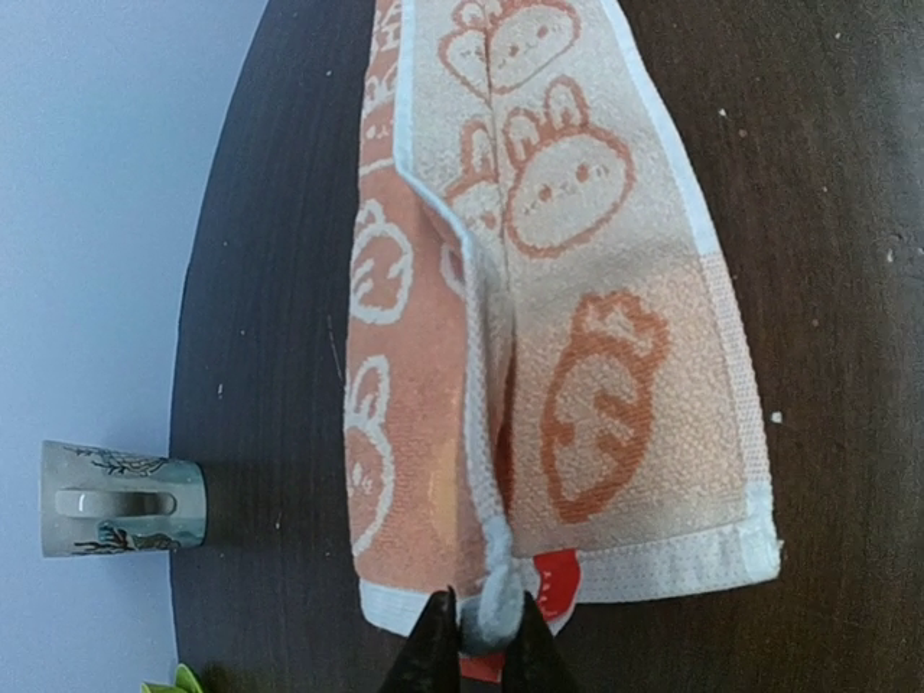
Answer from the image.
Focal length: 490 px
- Which horizontal and vertical shift centers the end effector on the towel at (578, 289)? Measure in centimetres.
- right 2.8 centimetres, up 4.9 centimetres
- How much more forward travel do the fingers need to be level with the towel at (578, 289)? Measure in centimetres.
- 7.1 centimetres
- The mug at (123, 498), left of the hand or right of it?
- left
- Please estimate the fingertips' distance from the red tag at (558, 578). Measure in centimetres.
- 3.9 centimetres
